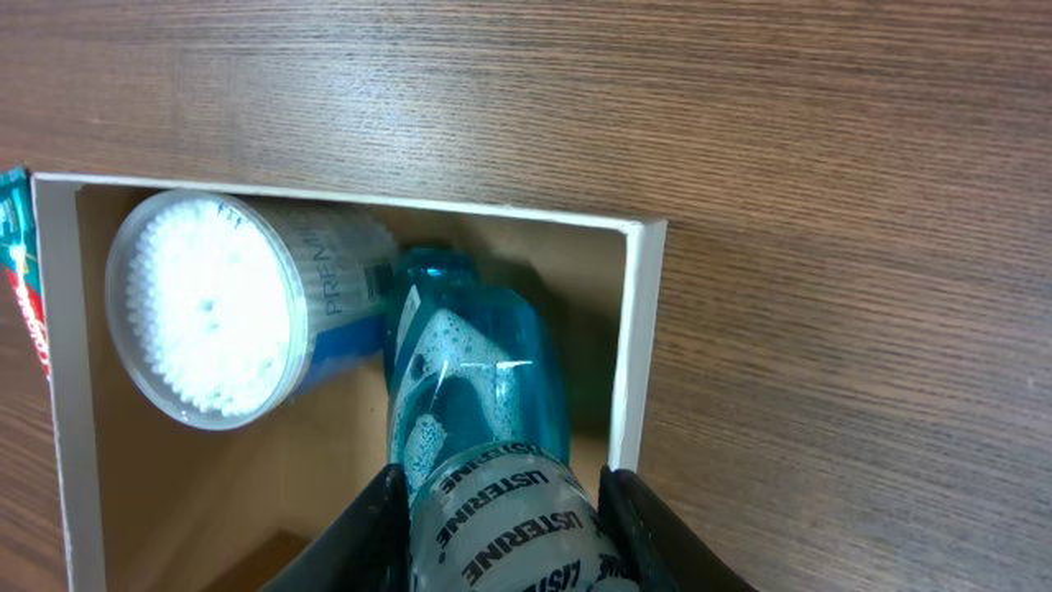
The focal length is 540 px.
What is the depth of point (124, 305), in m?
0.179
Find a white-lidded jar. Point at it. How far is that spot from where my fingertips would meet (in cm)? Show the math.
Where the fingertips would meet: at (520, 490), depth: about 9.5 cm
White-lidded jar: at (247, 278), depth: about 16.8 cm
Forward = object depth - fingertip depth = 16.8 - 9.5 = 7.3 cm
Right of the fingertips: about -8.6 cm
Down from the fingertips: about -4.0 cm
Distance = sqrt(forward^2 + right^2 + down^2) = sqrt(7.3^2 + (-8.6)^2 + (-4.0)^2) = 12.0 cm
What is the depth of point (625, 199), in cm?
21.0
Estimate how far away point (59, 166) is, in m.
0.303
